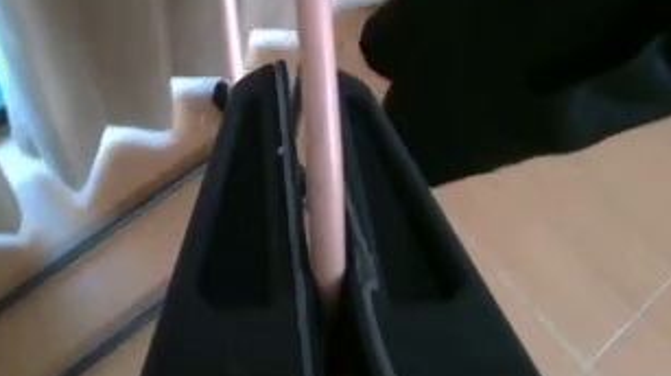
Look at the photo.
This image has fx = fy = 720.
Camera distance of the point at (x=613, y=178)? I need it in m. Answer: 1.44 m
Estimate the distance between the camera and the point at (x=86, y=339). I need it in m. Answer: 1.15 m
Give me the range from the camera to the point at (x=571, y=342). I need it in m. Answer: 1.30 m
how far is the point at (x=101, y=289) from the point at (x=595, y=344) in real life
I need it in m. Answer: 0.84 m
Depth of the point at (x=101, y=289) from the viewer? I need it in m. Answer: 1.19 m
Need depth of the point at (x=595, y=344) from the camera. I need it in m. Answer: 1.30 m
distance from camera to the point at (x=468, y=195)? I need it in m. Answer: 1.38 m
At what distance from the camera does the point at (x=136, y=269) appear? I need it in m. Answer: 1.22 m
